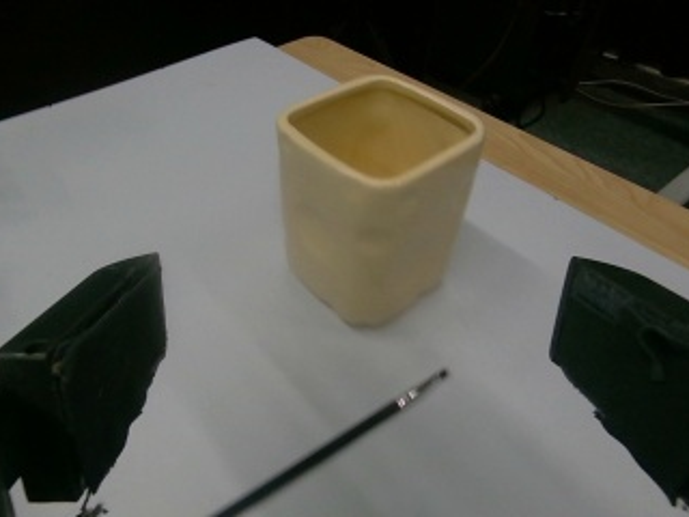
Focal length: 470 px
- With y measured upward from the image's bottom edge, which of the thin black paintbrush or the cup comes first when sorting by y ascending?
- The thin black paintbrush.
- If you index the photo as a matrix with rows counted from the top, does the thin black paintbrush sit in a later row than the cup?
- Yes.
